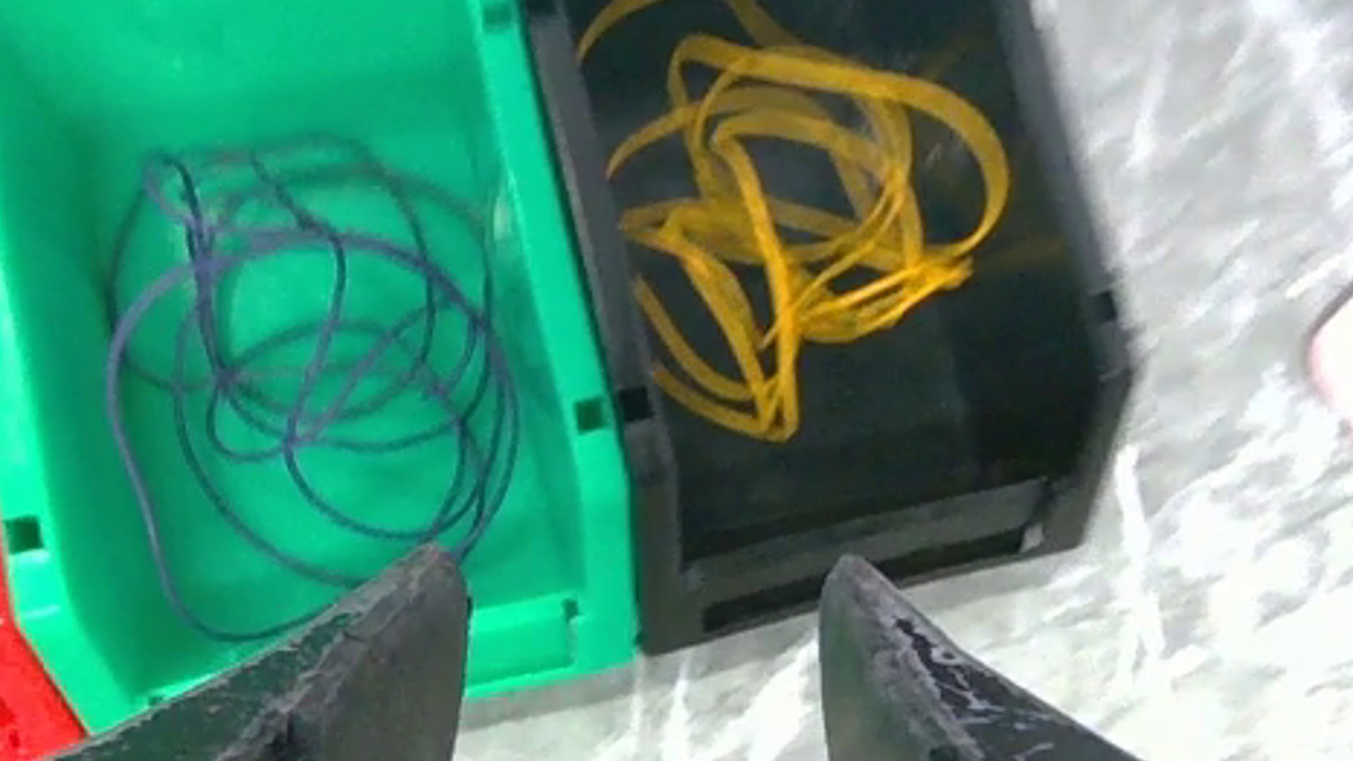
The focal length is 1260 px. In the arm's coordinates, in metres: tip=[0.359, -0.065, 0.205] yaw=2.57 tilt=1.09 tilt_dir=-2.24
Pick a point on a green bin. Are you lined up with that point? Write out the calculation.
Green bin: at (143, 33)
Where the gripper would land if lowered vertically: (549, 618)
Gap right in the image ~ -0.095 m
Gap up in the image ~ 0.124 m
Image right, in the arm's axes = (cos(yaw), sin(yaw)) = (cos(2.57), sin(2.57)) = (-0.841, 0.541)
Image up, in the arm's axes = (-sin(yaw), cos(yaw)) = (-0.541, -0.841)
Move = gap right * image right + gap up * image up = -0.095 * (-0.841, 0.541) + 0.124 * (-0.541, -0.841) = (0.013, -0.156) m
New position = tip + move = (0.359, -0.065) + (0.013, -0.156) = (0.372, -0.221) m
Length of the move = sqrt(0.013**2 + (-0.156)**2) = 0.157 m
Lined up (within 0.02 m)? 0.157 >= 0.02, so no
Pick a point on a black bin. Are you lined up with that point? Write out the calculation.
Black bin: at (945, 405)
Where the gripper would land if lowered vertically: (549, 618)
Gap right in the image ~ 0.112 m
Gap up in the image ~ 0.064 m
Image right, in the arm's axes = (cos(yaw), sin(yaw)) = (cos(2.57), sin(2.57)) = (-0.841, 0.541)
Image up, in the arm's axes = (-sin(yaw), cos(yaw)) = (-0.541, -0.841)
Move = gap right * image right + gap up * image up = 0.112 * (-0.841, 0.541) + 0.064 * (-0.541, -0.841) = (-0.129, 0.007) m
New position = tip + move = (0.359, -0.065) + (-0.129, 0.007) = (0.230, -0.058) m
Length of the move = sqrt((-0.129)**2 + 0.007**2) = 0.129 m
Lined up (within 0.02 m)? 0.129 >= 0.02, so no
